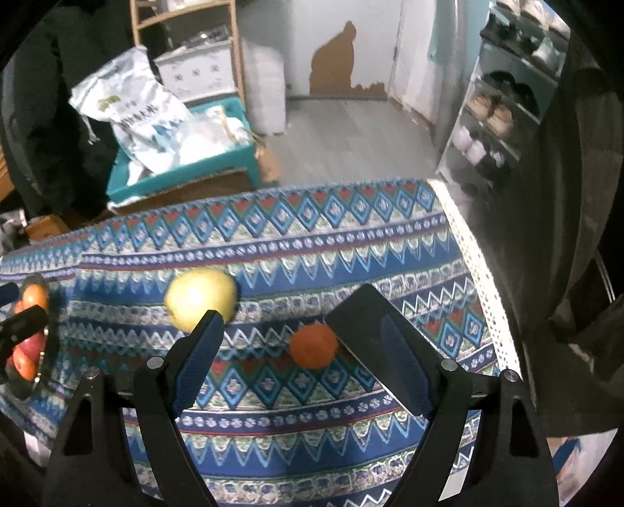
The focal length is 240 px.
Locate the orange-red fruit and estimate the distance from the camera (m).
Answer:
[312,346], 0.211 m

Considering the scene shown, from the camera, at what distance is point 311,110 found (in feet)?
4.172

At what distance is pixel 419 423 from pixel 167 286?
13.47 inches

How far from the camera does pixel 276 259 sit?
11.82 inches

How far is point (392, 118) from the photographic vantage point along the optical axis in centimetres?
126.0

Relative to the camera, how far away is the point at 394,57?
1140mm

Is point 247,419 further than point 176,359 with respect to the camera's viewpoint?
Yes

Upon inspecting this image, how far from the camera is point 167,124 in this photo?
457 millimetres

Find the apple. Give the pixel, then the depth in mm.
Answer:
[201, 298], 215 mm

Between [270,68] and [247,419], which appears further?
[270,68]

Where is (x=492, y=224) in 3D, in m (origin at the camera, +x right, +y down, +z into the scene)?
(0.588, -0.087, 0.566)

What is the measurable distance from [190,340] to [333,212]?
0.878 ft

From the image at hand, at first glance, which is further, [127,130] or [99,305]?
[127,130]

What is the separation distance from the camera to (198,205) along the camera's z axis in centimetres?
31.9

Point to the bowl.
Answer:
[27,390]

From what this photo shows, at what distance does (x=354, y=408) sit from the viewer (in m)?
0.206

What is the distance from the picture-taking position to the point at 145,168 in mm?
461

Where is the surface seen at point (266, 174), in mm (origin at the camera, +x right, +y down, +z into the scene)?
(-89, -196, 585)

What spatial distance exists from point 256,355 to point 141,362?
0.480 ft

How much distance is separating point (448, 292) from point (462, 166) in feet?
2.811
